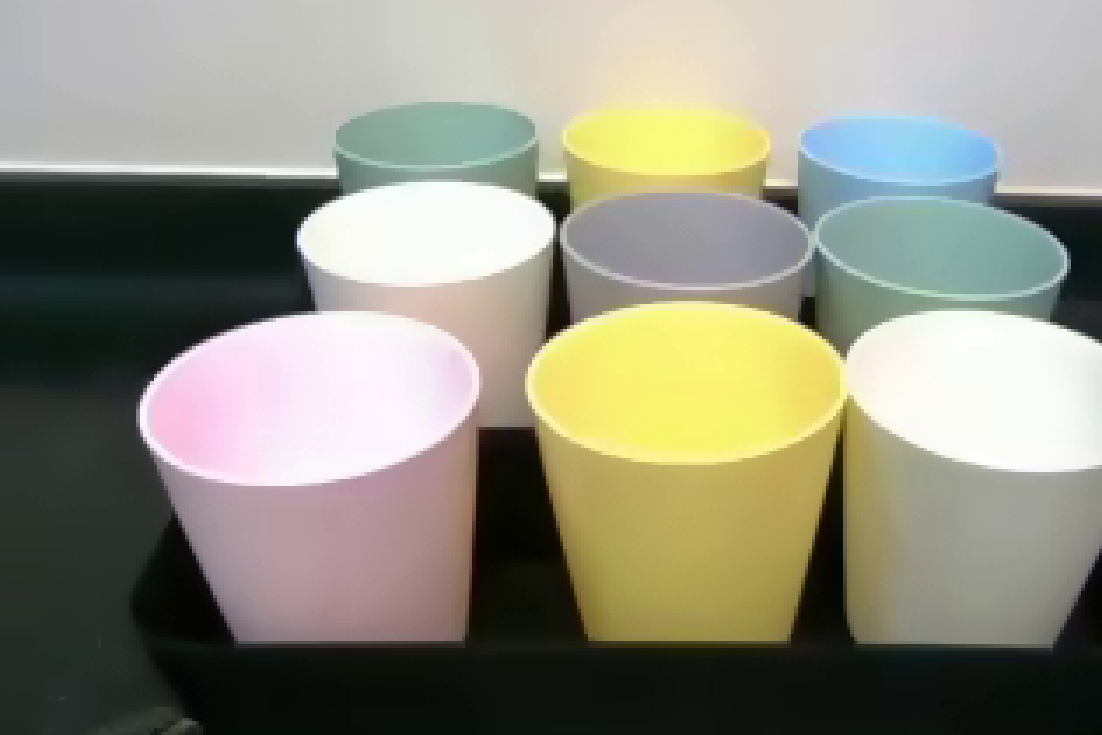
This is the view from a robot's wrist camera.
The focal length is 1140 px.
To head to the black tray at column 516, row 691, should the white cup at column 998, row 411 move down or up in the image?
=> down
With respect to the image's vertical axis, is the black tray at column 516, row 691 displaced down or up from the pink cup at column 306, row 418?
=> down
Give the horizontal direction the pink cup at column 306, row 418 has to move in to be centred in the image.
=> right
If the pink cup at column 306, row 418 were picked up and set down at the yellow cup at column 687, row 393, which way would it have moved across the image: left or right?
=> right
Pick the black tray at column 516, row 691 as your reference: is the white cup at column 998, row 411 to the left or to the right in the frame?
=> right
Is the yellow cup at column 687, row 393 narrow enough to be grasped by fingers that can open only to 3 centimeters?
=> no
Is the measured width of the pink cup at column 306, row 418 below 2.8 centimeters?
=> no
